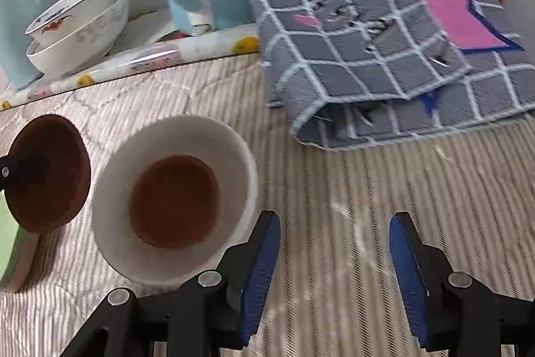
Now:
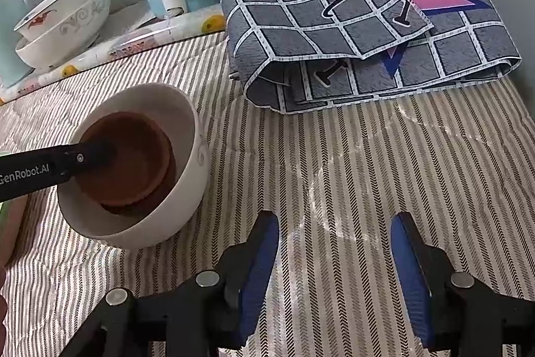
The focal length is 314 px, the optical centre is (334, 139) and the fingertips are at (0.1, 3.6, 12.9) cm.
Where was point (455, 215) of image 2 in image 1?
[488, 252]
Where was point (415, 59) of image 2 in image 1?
[452, 99]
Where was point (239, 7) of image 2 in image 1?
[282, 36]
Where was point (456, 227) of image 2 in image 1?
[489, 264]
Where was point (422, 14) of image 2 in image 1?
[460, 54]
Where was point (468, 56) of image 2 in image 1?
[501, 99]
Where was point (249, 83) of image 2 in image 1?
[301, 122]
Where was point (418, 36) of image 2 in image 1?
[457, 77]
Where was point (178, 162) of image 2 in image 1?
[225, 200]
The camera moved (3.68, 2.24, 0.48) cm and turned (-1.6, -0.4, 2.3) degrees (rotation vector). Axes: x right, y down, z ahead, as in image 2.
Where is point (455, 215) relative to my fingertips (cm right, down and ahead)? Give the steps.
Match in image 1: (488, 252)
Lens distortion: too large to triangulate
Estimated depth ≈ 19.6 cm
Right of the camera ≈ 8.1 cm
Down from the camera ≈ 5.0 cm
Offset = (right, down, depth) - fingertips = (8.1, 5.0, 19.6) - (0.1, 3.6, 12.9) = (8.0, 1.4, 6.7) cm
If I closed now, would that point be between the fingertips? no
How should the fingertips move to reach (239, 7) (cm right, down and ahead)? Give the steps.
Match in image 1: (282, 36)
Lens distortion: too large to triangulate
Estimated depth ≈ 24.9 cm
Right of the camera ≈ -8.3 cm
Down from the camera ≈ -11.6 cm
Offset = (right, down, depth) - fingertips = (-8.3, -11.6, 24.9) - (0.1, 3.6, 12.9) = (-8.4, -15.2, 12.0) cm
If I closed now, would that point be between the fingertips? no
